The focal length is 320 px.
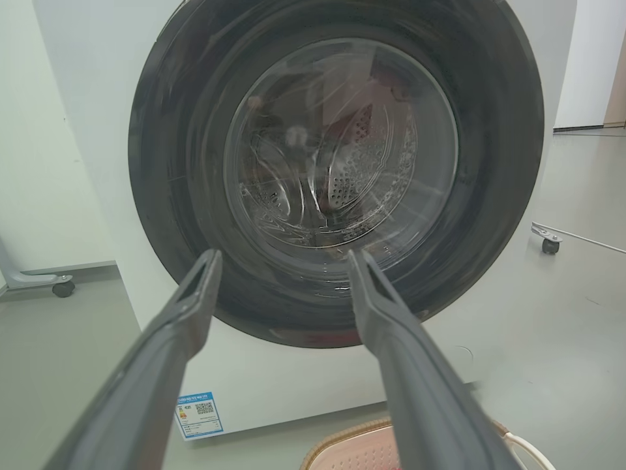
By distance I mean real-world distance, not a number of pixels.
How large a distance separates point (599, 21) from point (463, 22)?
343.9 centimetres

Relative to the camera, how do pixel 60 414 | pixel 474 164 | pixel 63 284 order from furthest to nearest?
1. pixel 63 284
2. pixel 60 414
3. pixel 474 164

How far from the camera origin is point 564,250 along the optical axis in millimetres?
1263

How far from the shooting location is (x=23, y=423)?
601 mm

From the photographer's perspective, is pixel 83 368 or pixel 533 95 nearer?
pixel 533 95

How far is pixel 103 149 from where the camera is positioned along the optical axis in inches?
13.46

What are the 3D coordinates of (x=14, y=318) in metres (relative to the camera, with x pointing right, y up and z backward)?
(-1.001, -0.277, -0.939)

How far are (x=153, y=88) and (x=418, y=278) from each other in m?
0.413

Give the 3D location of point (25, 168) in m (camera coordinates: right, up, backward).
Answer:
(-0.960, 0.226, -0.965)

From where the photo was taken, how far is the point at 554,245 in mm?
1203

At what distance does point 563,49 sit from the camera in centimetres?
39.0

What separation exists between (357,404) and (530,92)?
0.549 metres

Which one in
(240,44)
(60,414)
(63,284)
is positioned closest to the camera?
(240,44)

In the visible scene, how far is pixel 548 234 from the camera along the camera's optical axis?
49.21 inches

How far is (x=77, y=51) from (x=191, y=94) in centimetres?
12.8

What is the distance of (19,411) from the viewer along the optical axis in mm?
627

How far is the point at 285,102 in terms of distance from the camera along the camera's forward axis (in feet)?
1.218

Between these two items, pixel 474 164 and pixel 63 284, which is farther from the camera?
pixel 63 284

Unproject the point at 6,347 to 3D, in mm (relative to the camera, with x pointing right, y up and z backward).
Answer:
(-899, -330, -813)

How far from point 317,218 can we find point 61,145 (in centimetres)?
100.3

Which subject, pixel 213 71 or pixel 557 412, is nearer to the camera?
pixel 213 71

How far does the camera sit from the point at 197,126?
0.332 metres

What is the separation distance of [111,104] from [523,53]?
445mm
